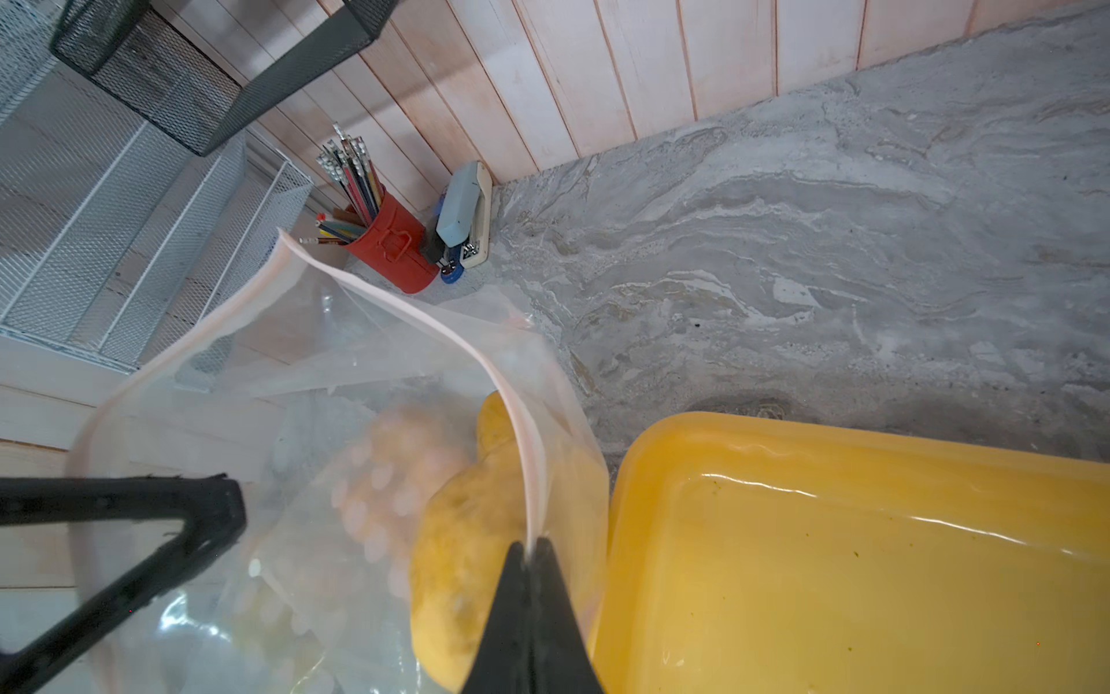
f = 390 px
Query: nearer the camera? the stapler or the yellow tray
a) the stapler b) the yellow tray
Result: b) the yellow tray
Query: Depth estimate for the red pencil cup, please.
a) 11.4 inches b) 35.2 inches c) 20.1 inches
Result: c) 20.1 inches
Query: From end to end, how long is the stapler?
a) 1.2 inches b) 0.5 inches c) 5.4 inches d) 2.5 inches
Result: c) 5.4 inches
